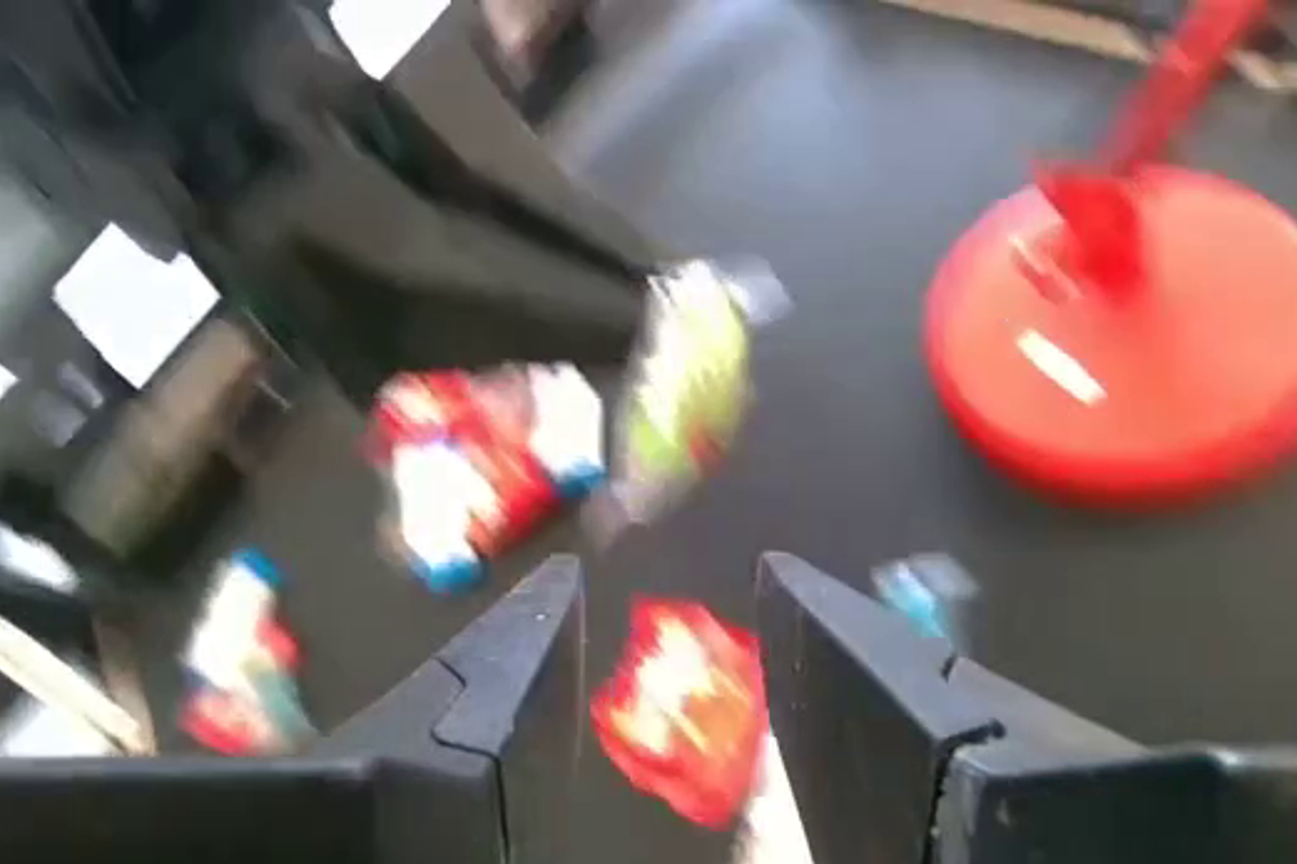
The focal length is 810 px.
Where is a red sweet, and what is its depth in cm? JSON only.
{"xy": [680, 700], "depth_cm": 37.2}
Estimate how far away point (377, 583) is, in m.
0.515
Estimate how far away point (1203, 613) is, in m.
0.303
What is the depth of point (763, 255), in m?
0.478
